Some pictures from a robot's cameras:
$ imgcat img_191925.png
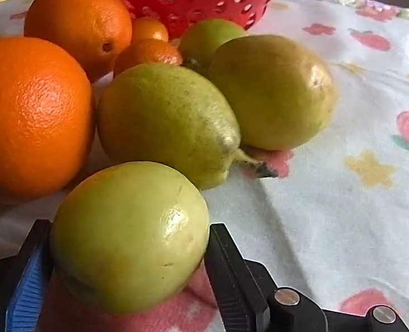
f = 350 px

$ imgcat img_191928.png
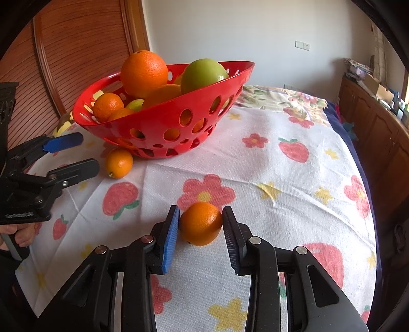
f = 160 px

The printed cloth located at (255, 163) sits 7 in from the camera.
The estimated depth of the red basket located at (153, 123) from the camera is 4 in.
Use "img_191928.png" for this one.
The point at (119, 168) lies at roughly 6 in from the camera.
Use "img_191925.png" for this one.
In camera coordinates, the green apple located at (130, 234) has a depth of 3 in.
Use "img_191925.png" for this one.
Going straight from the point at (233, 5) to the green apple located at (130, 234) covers 9 in.
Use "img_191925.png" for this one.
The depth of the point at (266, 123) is 6 in.
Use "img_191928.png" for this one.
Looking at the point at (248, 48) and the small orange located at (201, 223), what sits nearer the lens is the small orange located at (201, 223).
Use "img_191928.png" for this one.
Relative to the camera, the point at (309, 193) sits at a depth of 6 in.
